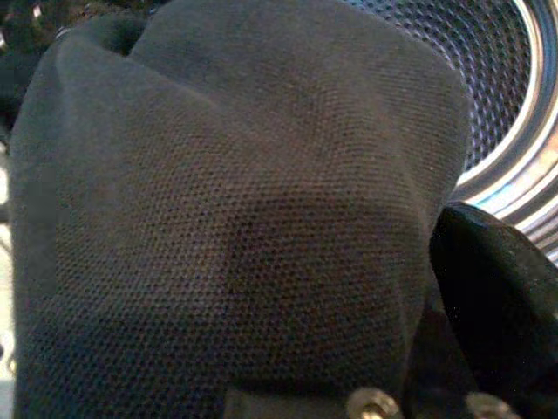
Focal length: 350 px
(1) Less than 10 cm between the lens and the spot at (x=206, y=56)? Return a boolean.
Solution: True
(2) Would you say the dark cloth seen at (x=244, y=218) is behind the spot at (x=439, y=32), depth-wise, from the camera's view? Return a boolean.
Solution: False
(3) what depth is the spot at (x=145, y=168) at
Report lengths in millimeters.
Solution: Around 64 mm.
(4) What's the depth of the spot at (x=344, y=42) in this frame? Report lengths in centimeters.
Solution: 7.3 cm from the camera.
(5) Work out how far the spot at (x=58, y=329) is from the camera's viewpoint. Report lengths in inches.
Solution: Somewhere near 2.4 in.
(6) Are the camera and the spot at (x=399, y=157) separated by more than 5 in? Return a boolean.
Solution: False
